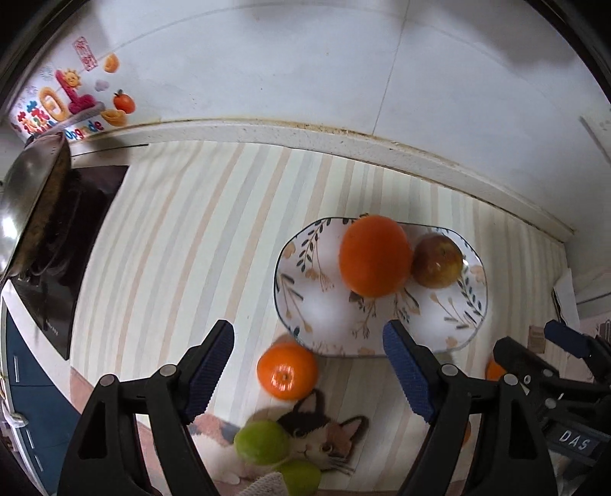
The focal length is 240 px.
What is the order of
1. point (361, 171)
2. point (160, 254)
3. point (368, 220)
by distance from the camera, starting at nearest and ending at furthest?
point (368, 220) → point (160, 254) → point (361, 171)

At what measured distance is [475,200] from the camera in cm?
32.1

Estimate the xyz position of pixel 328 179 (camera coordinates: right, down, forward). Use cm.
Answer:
(3.1, -11.4, 32.4)

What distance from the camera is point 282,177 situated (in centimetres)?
32.5

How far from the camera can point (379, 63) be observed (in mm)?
183

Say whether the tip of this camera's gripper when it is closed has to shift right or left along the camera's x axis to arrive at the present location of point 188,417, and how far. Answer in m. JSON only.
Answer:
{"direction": "left", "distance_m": 0.037}

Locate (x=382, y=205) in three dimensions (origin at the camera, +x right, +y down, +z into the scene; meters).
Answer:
(0.106, -0.076, 0.313)

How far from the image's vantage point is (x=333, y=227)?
0.909 feet

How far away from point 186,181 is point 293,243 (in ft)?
0.709

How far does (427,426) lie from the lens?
22.1 centimetres

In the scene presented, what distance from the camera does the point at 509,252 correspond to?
29.5 cm

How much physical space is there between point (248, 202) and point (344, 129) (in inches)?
6.86

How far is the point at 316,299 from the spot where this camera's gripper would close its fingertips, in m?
0.136

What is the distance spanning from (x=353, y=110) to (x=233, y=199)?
20.7 centimetres

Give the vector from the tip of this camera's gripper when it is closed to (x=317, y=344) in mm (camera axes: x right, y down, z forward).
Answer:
(11, 55, 105)

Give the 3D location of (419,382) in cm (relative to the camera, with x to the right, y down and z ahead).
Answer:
(3.9, 4.3, 6.7)

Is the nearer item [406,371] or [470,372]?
[406,371]

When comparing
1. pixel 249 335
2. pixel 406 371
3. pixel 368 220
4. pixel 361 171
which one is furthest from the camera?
pixel 361 171

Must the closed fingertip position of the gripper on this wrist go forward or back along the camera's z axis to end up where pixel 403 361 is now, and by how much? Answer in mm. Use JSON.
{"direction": "back", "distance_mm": 47}

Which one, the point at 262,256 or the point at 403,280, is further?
the point at 262,256

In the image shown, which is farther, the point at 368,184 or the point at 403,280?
the point at 368,184

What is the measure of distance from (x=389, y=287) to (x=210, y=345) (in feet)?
0.603

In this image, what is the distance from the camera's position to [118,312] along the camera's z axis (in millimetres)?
261

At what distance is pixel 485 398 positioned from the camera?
0.164ft

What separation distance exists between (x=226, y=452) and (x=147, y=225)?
346 mm

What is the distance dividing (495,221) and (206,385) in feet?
1.485

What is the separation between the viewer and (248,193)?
0.316 metres
